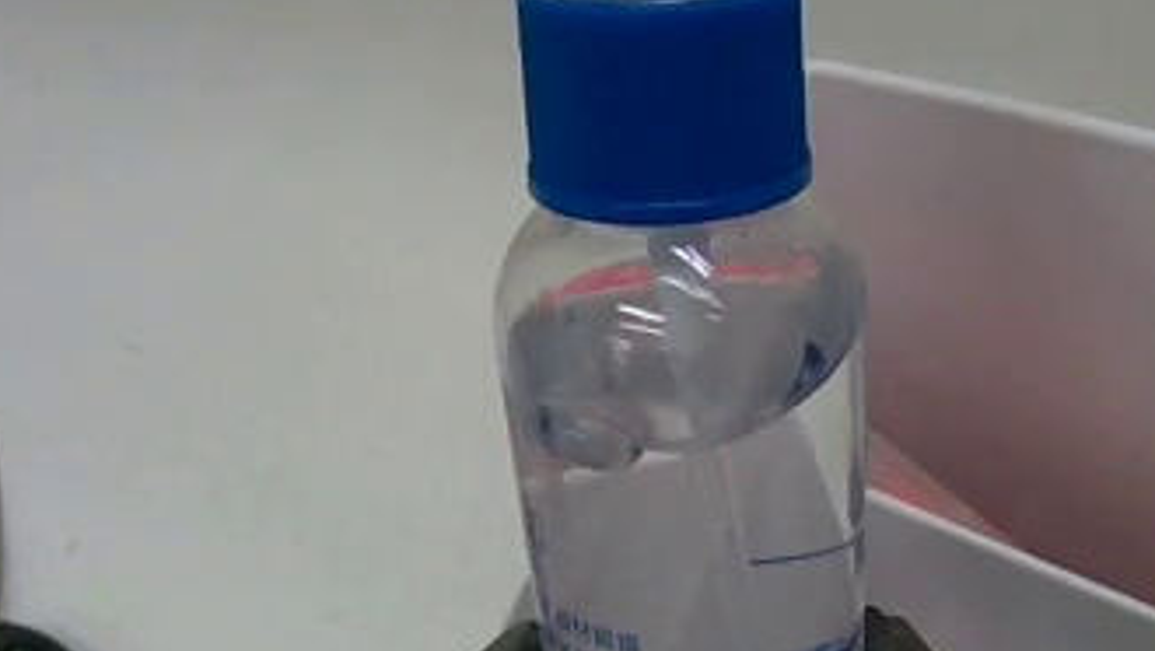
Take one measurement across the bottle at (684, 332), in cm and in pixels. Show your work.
True size ≈ 3.0 cm
Opposite edges: (498, 334), (862, 332)
Apparent size = √((862 - 498)² + (334 - 332)²) = 364 px
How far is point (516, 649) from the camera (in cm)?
13.2
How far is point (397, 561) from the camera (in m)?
0.340
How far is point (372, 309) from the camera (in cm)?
41.0
